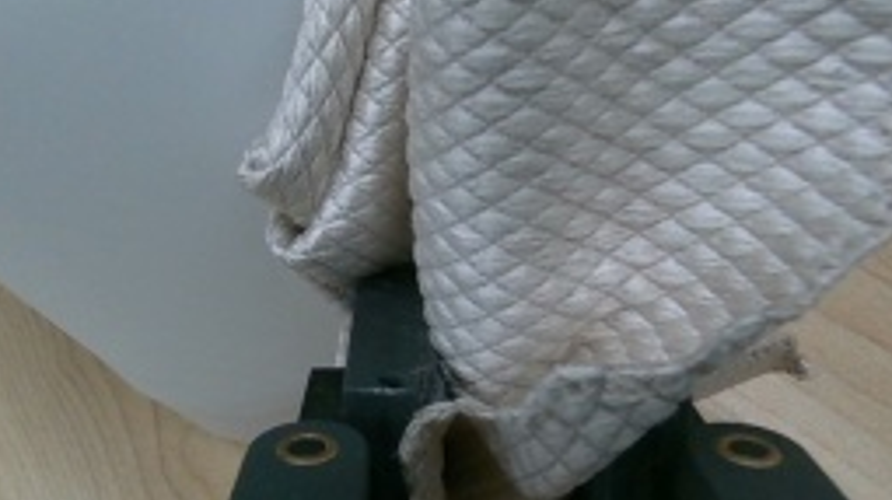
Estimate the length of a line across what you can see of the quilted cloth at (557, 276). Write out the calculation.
Physical span: about 5.2 cm
Endpoints: (241, 169), (758, 345)
Apparent span = sqrt((758 - 241)^2 + (345 - 169)^2) = 546 px
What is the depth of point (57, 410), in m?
0.178
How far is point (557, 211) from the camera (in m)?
0.064
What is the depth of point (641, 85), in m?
0.058
